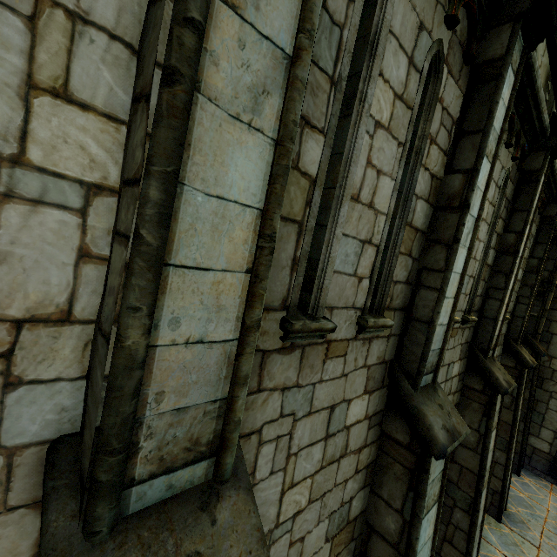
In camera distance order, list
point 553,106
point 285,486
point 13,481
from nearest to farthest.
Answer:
point 13,481 < point 285,486 < point 553,106

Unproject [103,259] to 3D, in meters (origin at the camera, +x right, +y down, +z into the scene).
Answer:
(-0.72, -0.08, 1.15)

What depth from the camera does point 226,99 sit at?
1050 millimetres

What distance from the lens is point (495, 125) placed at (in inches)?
116

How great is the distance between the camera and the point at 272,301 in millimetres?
1809

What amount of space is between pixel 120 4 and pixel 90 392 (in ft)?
4.85

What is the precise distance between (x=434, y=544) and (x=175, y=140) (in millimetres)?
4881

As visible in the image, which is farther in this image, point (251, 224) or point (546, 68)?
point (546, 68)

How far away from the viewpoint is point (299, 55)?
1183 mm

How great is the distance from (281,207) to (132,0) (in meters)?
0.94

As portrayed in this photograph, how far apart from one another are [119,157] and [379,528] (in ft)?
14.1

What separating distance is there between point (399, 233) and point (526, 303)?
729cm

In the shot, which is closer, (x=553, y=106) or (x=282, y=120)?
(x=282, y=120)

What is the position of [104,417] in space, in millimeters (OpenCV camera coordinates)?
(-629, 500, 1004)

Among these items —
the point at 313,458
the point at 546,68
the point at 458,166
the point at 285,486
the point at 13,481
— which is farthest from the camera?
the point at 546,68

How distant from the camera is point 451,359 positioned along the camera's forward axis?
4695mm

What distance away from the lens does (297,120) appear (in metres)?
1.24

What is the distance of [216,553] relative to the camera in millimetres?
1236

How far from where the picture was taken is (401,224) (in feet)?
8.80

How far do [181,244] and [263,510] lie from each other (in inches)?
84.8

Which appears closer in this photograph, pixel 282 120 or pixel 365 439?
pixel 282 120

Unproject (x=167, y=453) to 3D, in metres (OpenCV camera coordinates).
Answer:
(-0.48, 0.76, 1.21)

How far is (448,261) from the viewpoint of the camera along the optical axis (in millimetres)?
2920
